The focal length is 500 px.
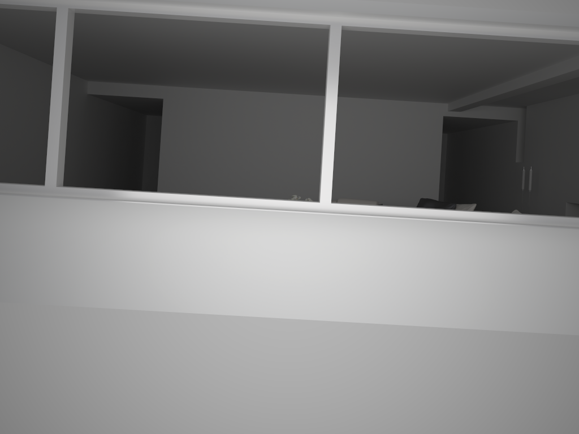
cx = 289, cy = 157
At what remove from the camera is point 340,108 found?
9.25 metres

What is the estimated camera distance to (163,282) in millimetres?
3829

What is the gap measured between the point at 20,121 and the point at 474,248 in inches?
242

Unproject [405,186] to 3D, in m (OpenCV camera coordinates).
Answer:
(2.15, 0.54, 9.25)

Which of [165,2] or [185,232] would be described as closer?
[165,2]

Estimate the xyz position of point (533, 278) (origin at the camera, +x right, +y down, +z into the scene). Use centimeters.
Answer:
(189, 94, 387)

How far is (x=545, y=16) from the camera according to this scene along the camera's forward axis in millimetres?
3898

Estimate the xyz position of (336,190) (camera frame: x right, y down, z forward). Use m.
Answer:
(0.86, 0.61, 9.23)

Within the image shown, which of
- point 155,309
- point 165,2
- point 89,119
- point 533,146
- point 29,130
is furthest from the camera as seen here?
point 89,119

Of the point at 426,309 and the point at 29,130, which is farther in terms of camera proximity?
the point at 29,130

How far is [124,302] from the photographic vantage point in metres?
3.82

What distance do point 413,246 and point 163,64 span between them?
4.70m

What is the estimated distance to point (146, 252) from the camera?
12.6 feet

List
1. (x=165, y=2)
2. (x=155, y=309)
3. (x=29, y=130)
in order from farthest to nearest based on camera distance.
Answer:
(x=29, y=130), (x=155, y=309), (x=165, y=2)

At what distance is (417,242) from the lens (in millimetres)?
3859

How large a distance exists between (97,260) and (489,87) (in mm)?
5965

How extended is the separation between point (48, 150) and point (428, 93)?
20.5 feet

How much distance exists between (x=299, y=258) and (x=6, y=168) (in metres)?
4.82

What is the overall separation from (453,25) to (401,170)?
5878 millimetres

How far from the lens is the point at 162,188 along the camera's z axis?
919 cm

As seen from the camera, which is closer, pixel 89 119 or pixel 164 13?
pixel 164 13

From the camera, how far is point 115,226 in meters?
3.83

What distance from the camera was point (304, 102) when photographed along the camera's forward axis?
9.24 metres
